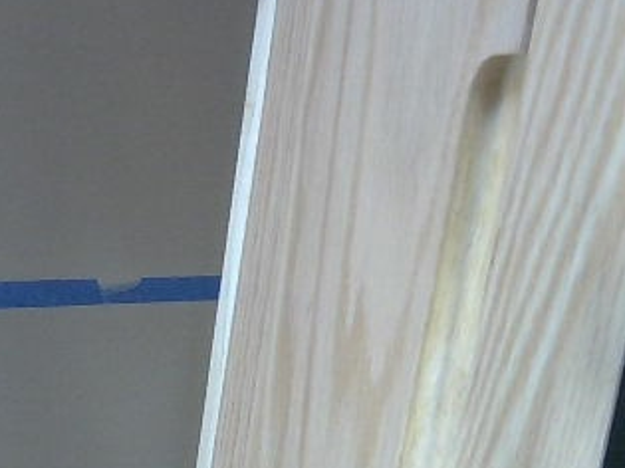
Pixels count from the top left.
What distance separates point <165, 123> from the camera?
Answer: Around 346 mm
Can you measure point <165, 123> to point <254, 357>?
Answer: Around 92 mm
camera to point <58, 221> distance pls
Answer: Around 334 mm
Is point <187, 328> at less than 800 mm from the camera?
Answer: Yep
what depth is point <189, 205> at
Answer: Around 354 mm
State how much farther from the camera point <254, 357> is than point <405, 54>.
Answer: Around 74 mm
